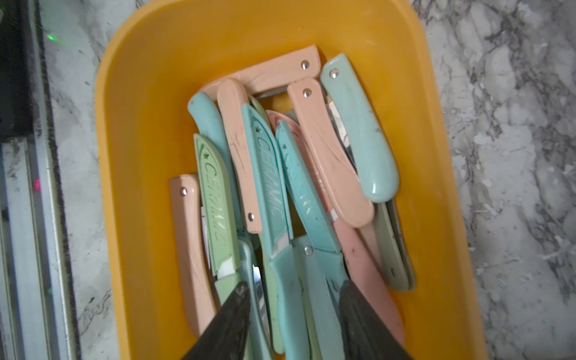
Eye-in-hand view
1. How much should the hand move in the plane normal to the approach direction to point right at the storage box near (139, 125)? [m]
left 0.088 metres / up 0.062 metres
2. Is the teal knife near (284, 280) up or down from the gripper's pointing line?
down
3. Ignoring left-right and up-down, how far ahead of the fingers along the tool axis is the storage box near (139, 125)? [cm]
~5.5 centimetres
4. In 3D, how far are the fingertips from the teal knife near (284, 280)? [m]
~0.034 metres
